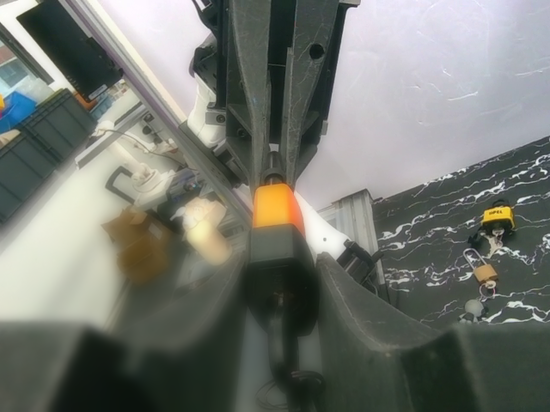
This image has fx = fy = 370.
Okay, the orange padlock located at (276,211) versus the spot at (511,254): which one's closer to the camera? The orange padlock located at (276,211)
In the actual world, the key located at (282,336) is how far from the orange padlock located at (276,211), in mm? 45 mm
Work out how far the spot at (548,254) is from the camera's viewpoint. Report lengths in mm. 574 mm
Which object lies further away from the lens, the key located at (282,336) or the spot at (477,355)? The key located at (282,336)
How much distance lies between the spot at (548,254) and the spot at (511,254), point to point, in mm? 53 mm
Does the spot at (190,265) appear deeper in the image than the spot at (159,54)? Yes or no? Yes
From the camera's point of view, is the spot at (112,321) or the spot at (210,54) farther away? The spot at (112,321)
